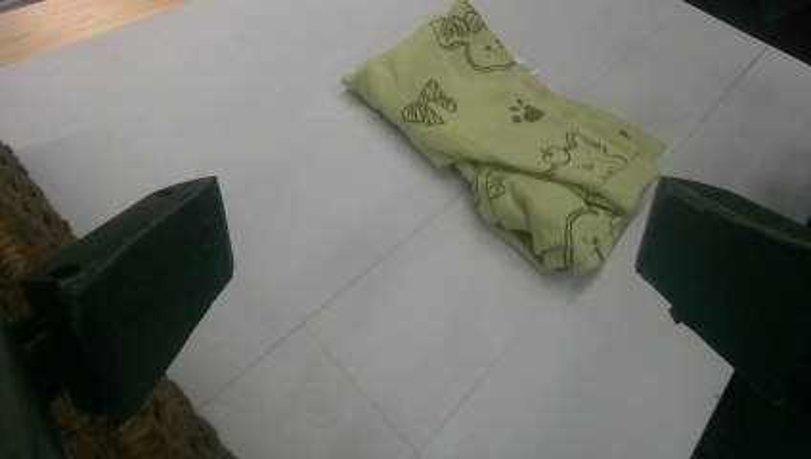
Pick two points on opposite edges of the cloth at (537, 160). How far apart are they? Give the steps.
True size ≈ 21.1 cm
Opposite edges: (388, 52), (625, 224)
Size in the image = √((625 − 388)² + (224 − 52)²) = 293 px
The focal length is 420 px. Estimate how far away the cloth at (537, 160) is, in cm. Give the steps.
Distance = focal length × true size ÷ size in the image = 420 × 21.1 ÷ 293 = 30.2 cm
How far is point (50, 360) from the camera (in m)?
0.055
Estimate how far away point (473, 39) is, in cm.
33.7
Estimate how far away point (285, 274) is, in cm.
24.9
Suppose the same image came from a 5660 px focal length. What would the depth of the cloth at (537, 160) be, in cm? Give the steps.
Distance = focal length × true size ÷ size in the image = 5660 × 21.1 ÷ 293 = 407.6 cm
